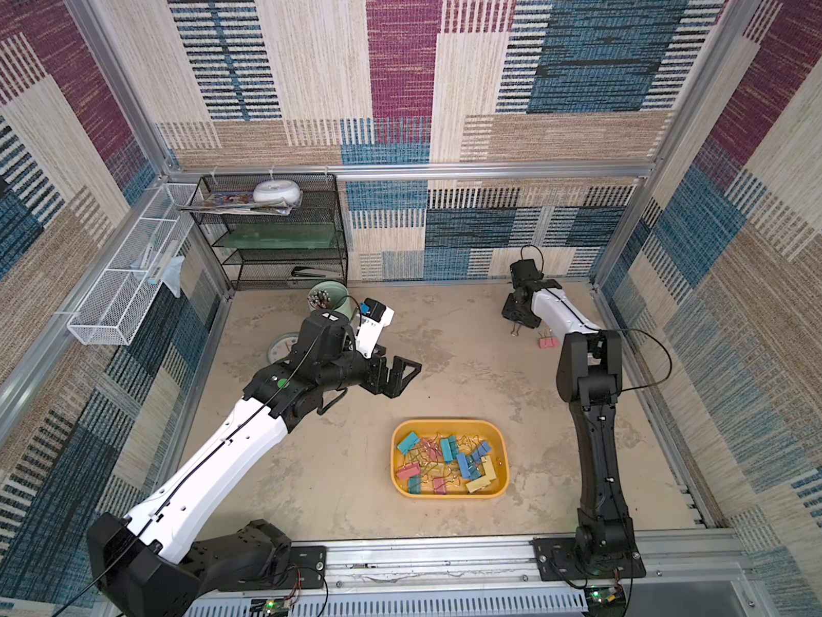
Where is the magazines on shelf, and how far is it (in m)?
(215, 201), 0.927 m
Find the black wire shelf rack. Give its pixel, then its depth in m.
(267, 232), 1.002 m
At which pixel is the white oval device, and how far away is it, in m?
(272, 192), 0.905 m
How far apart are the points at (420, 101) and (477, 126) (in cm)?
14.6
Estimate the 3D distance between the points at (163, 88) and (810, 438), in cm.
135.1
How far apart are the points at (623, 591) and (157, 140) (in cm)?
133.7
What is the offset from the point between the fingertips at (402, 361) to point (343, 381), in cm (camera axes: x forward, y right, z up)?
-11.8, -9.2, -1.9
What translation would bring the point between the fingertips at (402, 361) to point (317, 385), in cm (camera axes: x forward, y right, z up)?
-18.1, -12.0, -1.5
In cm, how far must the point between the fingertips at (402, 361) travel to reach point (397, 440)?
24.4
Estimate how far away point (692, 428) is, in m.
0.886
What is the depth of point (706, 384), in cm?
84.3
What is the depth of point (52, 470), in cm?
64.1
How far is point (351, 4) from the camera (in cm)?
70.7
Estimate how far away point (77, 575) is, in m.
0.683
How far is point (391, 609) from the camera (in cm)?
71.0
